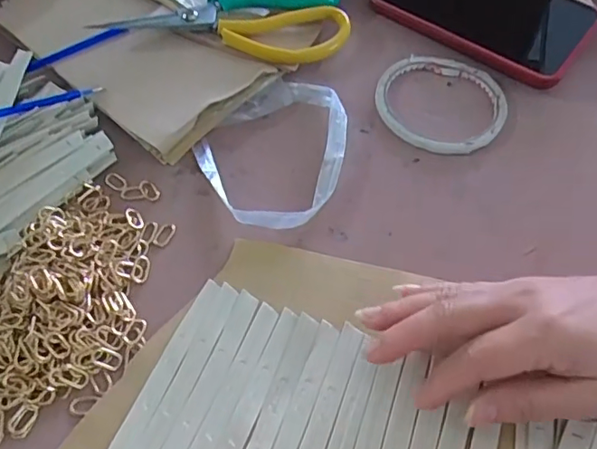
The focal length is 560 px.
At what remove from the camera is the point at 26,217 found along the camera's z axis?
35.7cm

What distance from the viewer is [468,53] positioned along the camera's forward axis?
0.423 meters

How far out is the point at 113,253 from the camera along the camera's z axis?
349 mm

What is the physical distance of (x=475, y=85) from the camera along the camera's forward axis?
0.419 metres

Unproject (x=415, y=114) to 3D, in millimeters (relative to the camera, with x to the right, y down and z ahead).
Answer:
(85, -80, 403)

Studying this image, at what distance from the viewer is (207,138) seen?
39.5 cm

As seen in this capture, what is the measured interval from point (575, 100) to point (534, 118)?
3.5 centimetres

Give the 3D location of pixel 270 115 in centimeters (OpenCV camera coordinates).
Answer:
(-2.1, -8.0, 40.6)

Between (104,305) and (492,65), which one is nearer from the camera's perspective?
(104,305)

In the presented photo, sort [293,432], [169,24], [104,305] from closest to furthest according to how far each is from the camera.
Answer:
[293,432] < [104,305] < [169,24]

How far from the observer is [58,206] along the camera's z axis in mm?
363

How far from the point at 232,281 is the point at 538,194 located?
0.211m

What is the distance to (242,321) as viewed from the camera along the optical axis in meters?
0.327

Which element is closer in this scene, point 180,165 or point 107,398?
point 107,398

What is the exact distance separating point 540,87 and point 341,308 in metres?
0.225

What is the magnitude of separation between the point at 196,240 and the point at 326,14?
21.0 centimetres

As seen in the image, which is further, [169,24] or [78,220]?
[169,24]

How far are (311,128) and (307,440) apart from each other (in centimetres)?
21.3

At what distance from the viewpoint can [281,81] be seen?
0.421 m

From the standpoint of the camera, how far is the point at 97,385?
315mm

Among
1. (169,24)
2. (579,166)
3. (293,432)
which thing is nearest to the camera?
(293,432)

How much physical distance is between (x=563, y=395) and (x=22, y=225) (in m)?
0.325

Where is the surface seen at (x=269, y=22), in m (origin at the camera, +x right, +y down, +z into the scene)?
(-0.023, -0.157, 0.431)
